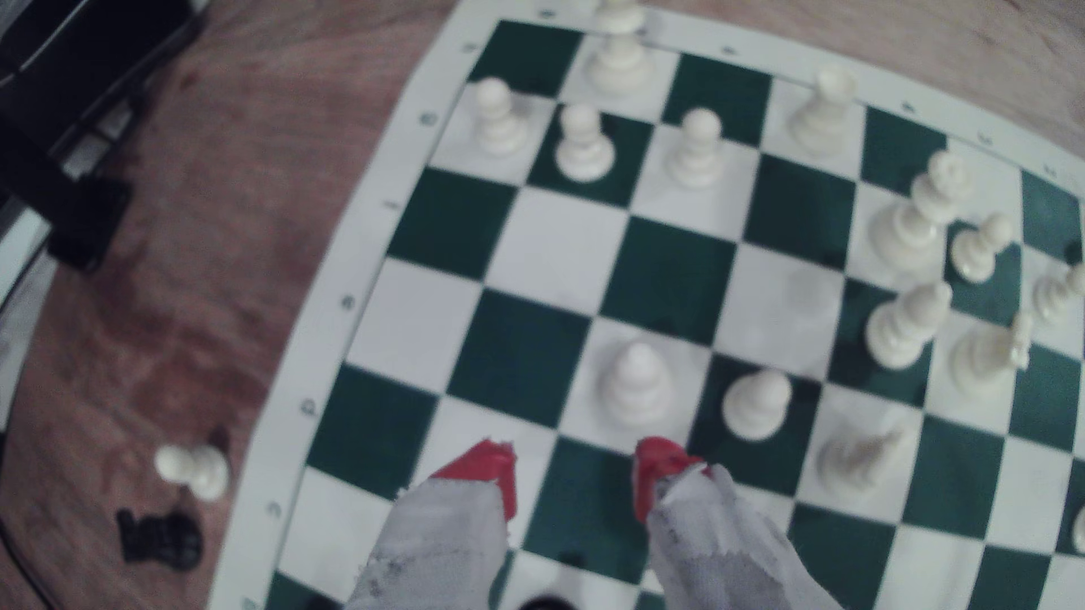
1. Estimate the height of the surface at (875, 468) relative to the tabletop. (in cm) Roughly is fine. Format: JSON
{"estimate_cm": 4}
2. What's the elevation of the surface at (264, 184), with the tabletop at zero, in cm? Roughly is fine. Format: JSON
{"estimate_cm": 0}
